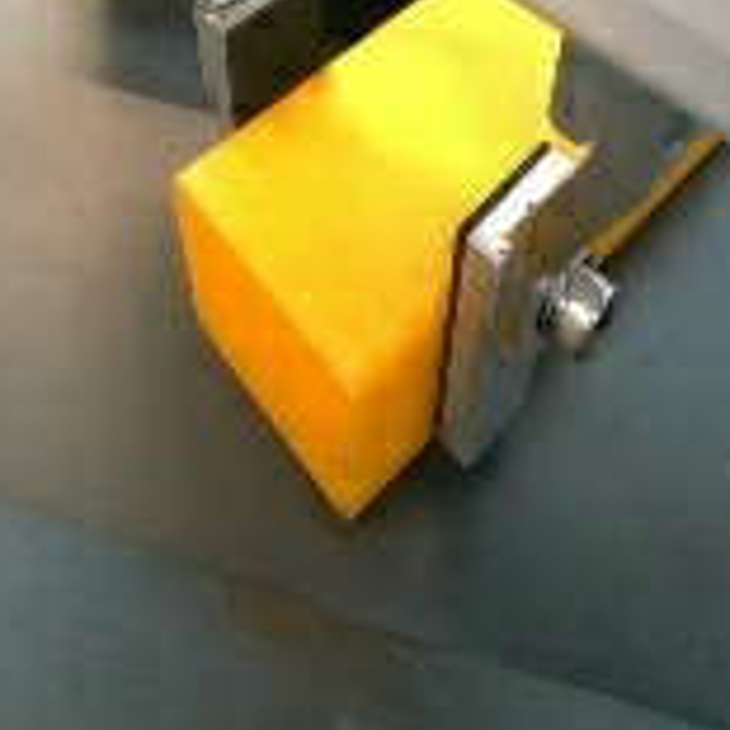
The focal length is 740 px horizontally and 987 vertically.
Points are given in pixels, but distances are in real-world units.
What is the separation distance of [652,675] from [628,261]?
7.3 cm

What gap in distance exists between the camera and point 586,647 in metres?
0.132

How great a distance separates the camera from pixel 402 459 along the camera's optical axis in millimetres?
137

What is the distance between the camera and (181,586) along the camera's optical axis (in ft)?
0.376

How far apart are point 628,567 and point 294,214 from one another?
7.9cm

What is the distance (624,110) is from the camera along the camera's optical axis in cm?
10.1

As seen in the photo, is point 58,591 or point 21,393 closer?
point 58,591

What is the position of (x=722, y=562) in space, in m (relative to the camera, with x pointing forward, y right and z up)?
(0.140, 0.068, -0.028)

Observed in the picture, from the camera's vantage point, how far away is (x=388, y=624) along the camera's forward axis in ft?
0.431

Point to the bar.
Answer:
[336, 242]

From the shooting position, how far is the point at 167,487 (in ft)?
0.459

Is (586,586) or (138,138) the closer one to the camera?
(586,586)

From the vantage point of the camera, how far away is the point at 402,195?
134 mm

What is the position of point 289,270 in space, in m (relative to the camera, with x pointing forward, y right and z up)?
(0.125, -0.013, 0.012)

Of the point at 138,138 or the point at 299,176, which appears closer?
the point at 299,176

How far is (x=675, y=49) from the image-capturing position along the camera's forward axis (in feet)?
0.232

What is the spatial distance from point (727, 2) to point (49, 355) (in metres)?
0.131
